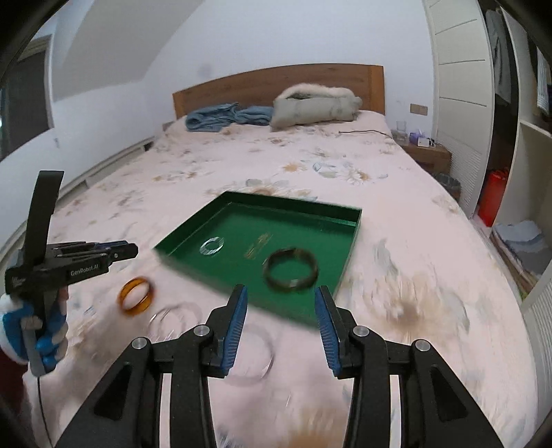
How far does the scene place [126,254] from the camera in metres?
0.21

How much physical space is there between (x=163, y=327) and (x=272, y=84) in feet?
5.75

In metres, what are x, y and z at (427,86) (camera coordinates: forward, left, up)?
(1.098, -1.201, 1.214)

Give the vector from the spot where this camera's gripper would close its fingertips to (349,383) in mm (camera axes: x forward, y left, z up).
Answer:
(33, -65, -107)

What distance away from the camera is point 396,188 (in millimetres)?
470

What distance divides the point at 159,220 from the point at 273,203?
28.1 cm

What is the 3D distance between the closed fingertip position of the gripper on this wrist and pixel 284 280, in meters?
0.15

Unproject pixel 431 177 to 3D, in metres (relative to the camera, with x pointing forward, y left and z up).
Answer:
(0.525, -0.467, 0.179)

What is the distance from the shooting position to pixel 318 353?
0.645 ft

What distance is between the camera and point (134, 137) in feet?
5.44

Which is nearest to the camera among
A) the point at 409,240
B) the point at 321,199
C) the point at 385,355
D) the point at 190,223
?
the point at 385,355

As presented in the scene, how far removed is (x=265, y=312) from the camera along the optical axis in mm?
247

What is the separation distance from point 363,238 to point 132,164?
145.2cm

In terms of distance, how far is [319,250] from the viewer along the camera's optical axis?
324mm

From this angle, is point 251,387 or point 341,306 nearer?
point 251,387

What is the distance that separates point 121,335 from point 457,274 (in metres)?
0.50

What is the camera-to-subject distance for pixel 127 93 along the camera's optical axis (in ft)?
4.49

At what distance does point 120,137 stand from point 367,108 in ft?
7.34

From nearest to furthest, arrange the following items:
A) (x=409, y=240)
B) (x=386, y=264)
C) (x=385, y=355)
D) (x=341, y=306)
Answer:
(x=385, y=355), (x=341, y=306), (x=386, y=264), (x=409, y=240)

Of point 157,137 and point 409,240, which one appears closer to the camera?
point 409,240

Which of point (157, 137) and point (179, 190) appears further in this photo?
point (157, 137)

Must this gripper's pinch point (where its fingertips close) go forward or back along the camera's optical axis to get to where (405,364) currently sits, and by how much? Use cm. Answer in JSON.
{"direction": "back", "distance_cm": 7.5}

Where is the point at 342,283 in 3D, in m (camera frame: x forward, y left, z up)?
(0.264, -0.080, -0.063)

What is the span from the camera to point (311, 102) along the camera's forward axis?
1.05 meters

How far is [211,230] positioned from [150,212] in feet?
0.81

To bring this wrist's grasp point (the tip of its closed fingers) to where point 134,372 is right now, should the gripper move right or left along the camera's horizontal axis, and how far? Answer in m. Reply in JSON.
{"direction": "left", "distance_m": 0.046}

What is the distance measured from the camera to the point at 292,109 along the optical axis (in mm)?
1079
